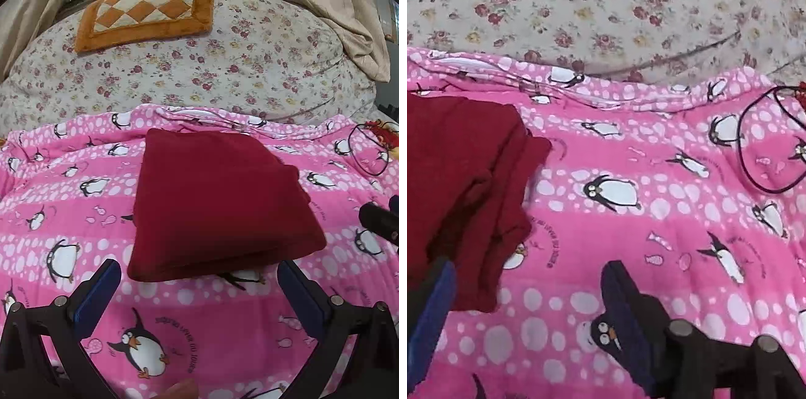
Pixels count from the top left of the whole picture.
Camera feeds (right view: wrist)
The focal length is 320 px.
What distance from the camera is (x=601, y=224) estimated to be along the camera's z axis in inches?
10.09

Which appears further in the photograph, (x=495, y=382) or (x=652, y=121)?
(x=652, y=121)

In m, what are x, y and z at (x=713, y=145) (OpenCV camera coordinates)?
(0.146, -0.069, 0.403)

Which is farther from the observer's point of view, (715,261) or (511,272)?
(715,261)

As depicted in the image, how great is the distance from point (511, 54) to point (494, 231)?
31.1 centimetres

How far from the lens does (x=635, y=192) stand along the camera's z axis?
29.4 cm

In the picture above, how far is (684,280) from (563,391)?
114 millimetres

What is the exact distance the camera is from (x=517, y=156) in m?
0.266

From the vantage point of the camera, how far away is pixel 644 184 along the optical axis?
1.004ft

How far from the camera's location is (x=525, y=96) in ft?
1.347

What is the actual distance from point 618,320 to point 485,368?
4.42 inches

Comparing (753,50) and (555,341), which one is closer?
(555,341)

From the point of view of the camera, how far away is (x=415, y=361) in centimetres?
6.1

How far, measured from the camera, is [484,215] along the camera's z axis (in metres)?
0.204

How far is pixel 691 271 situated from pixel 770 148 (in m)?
0.220

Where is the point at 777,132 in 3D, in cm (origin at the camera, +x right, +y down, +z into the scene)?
(22.6, -7.9, 35.6)

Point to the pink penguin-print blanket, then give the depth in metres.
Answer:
(668, 223), 0.266 metres

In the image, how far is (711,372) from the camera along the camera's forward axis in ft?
0.214
